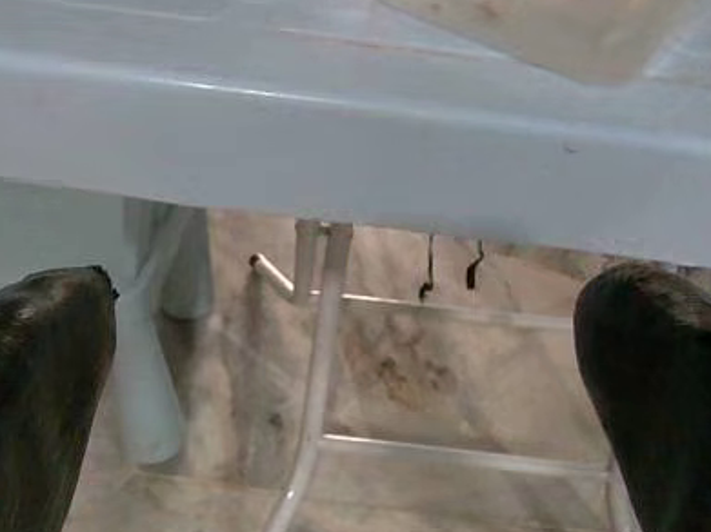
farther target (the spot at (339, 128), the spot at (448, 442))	spot at (448, 442)
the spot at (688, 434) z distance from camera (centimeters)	7.7
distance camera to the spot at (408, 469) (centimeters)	98.3
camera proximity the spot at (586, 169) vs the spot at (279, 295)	spot at (586, 169)
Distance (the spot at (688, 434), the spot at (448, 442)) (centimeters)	96.9
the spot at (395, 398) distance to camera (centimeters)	105.3
